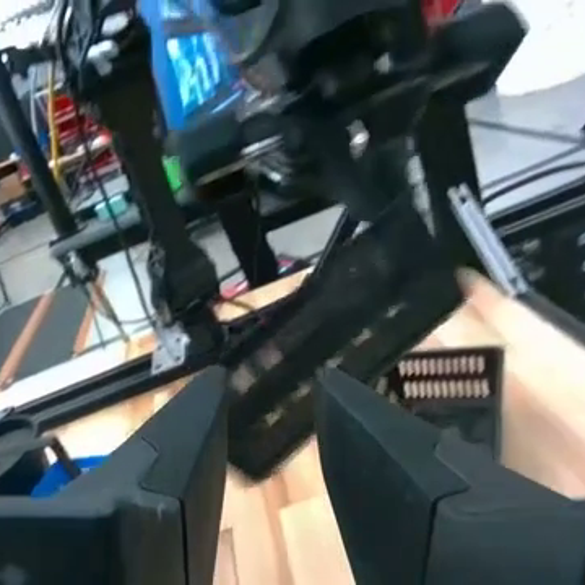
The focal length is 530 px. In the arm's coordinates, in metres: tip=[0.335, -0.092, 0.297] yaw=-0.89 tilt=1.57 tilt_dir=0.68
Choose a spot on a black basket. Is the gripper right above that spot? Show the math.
Black basket: at (444, 381)
Going straight down, the gripper lands: below the picture
Gap right in the picture: about 0.122 m
Gap up in the picture: about 0.343 m
Picture right, in the arm's axes = (cos(yaw), sin(yaw)) = (cos(-0.89), sin(-0.89)) = (0.629, -0.777)
Picture up, in the arm's axes = (-sin(yaw), cos(yaw)) = (0.777, 0.629)
Move = gap right * picture right + gap up * picture up = 0.122 * (0.629, -0.777) + 0.343 * (0.777, 0.629) = (0.343, 0.121) m
Target = tip + move = (0.335, -0.092) + (0.343, 0.121) = (0.678, 0.029) m
Distance to move = sqrt(0.343^2 + 0.121^2) = 0.364 m
Lined up (within 0.02 m)? 0.364 >= 0.02, so no
